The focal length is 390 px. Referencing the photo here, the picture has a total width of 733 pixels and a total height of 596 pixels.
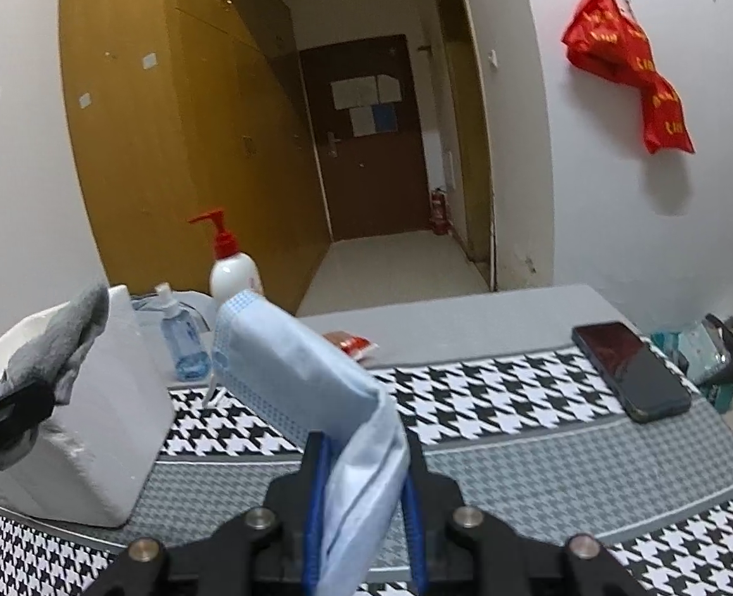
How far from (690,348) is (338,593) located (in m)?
1.717

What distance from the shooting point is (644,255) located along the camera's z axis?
1206 mm

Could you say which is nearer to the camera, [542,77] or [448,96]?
[542,77]

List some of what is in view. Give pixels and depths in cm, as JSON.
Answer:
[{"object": "pump bottle", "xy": [234, 277], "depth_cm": 38.2}, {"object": "cloth", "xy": [582, 482], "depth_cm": 23.1}, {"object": "phone", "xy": [630, 371], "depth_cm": 31.5}, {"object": "small spray bottle", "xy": [181, 344], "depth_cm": 44.4}, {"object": "blue mask", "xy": [316, 381], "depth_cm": 11.4}]

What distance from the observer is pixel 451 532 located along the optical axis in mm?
70

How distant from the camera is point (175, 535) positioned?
23.7cm

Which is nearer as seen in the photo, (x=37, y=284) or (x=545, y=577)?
(x=545, y=577)

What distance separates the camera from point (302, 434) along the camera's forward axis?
0.125 meters

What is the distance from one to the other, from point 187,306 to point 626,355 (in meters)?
1.426

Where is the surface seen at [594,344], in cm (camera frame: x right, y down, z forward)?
(24.8, 4.5, 36.9)

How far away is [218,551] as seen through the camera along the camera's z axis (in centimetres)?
6.1

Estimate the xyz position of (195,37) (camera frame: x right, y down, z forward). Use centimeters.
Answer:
(-73.1, -117.2, 129.8)

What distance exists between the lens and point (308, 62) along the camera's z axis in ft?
10.797

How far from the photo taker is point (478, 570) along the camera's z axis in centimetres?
5.8

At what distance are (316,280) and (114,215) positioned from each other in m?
1.758

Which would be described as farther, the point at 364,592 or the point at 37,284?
the point at 37,284

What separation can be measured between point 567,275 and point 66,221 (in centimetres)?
198.4

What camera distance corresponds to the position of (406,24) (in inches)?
121.26
